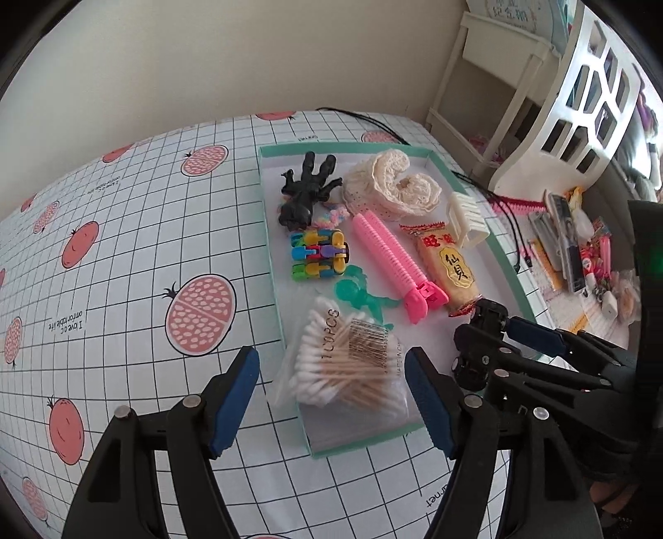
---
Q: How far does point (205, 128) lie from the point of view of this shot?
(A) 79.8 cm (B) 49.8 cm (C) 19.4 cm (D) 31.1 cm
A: D
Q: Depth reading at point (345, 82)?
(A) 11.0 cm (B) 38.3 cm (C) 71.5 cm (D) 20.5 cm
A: B
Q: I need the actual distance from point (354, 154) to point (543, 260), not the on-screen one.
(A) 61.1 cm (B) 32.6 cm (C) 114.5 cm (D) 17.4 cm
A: B
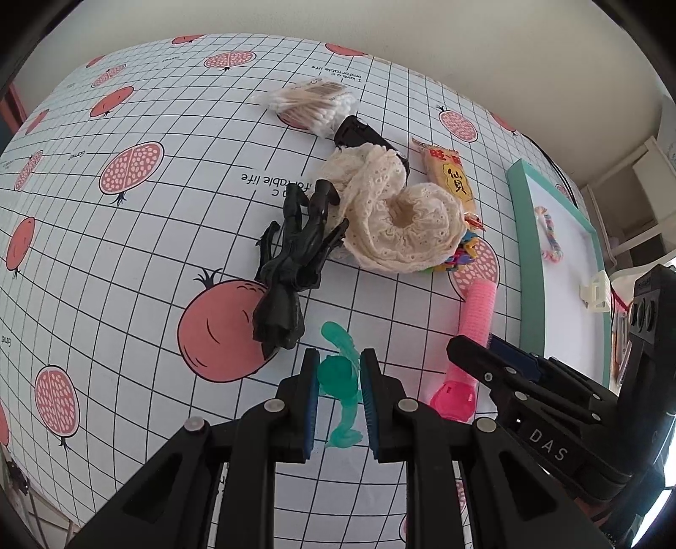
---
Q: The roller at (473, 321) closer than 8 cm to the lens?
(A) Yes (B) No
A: B
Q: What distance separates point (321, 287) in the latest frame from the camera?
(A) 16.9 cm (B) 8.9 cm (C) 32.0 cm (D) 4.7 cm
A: A
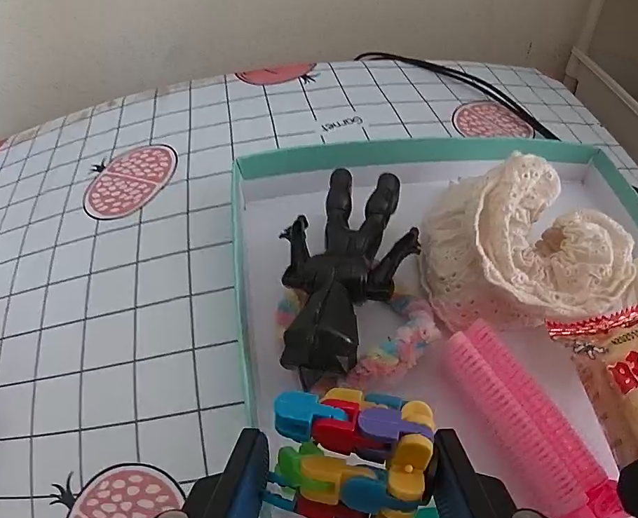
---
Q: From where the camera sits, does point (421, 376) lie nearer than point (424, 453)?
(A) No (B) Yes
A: A
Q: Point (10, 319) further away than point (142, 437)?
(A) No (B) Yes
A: B
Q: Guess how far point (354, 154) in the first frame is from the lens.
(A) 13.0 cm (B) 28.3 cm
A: B
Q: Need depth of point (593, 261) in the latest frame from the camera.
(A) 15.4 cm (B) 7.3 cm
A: A
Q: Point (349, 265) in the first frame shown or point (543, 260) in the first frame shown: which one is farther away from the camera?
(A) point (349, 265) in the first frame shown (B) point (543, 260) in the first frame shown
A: B
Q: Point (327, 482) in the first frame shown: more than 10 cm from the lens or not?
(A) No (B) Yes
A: B
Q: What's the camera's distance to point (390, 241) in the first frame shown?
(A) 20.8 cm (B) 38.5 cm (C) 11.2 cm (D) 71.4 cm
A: A
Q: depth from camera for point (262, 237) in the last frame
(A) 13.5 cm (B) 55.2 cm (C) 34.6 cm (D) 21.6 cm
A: D
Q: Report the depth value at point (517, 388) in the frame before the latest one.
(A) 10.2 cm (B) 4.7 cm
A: A
